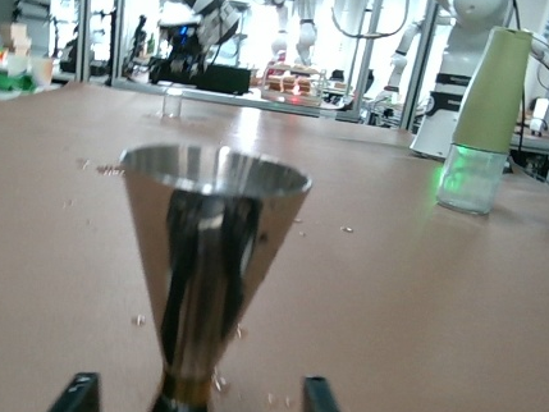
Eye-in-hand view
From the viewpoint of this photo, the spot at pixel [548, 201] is 86.4 cm away.
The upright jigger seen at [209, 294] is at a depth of 11.9 cm.
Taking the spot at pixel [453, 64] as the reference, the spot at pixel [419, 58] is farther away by 67.7 cm.
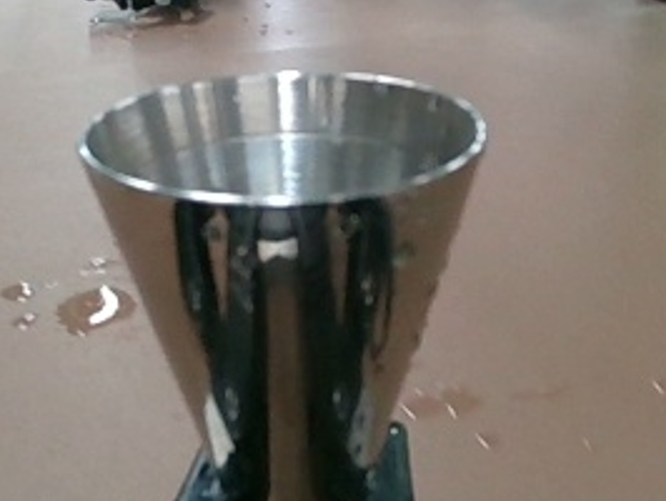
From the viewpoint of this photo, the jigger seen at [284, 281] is 10.7 cm away.
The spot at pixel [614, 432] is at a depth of 41.7 cm.
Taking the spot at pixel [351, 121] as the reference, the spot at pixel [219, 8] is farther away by 94.2 cm.
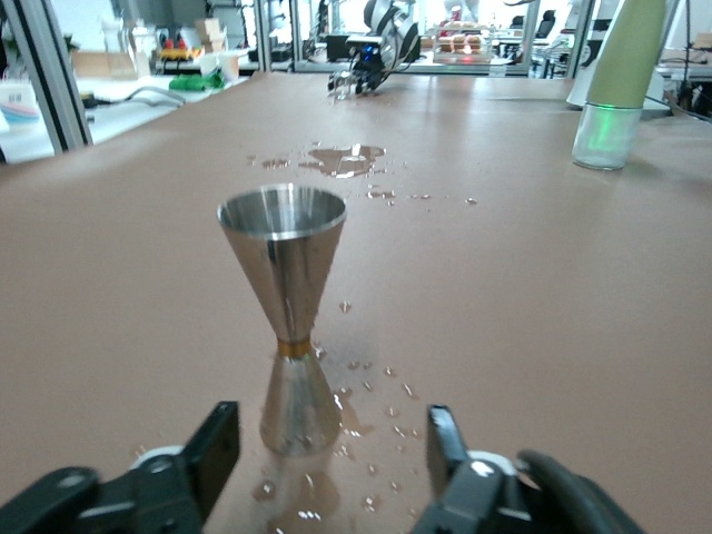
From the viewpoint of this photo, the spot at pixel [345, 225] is 43.1 cm away.
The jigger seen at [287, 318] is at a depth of 17.3 cm.
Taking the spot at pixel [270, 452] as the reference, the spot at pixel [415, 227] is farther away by 22.6 cm.
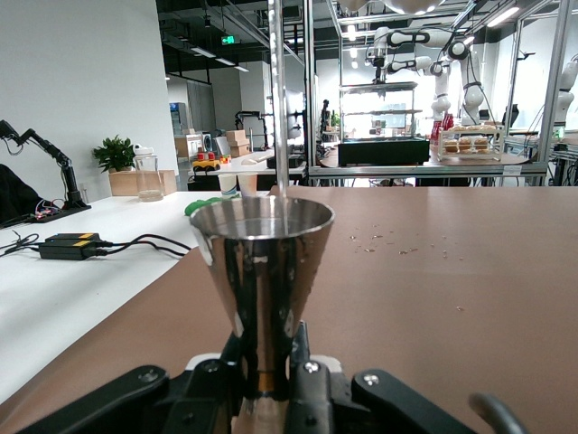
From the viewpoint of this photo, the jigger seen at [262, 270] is 10.3 cm away.
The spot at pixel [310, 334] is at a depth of 42.3 cm.
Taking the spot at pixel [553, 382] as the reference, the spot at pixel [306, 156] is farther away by 173.6 cm.
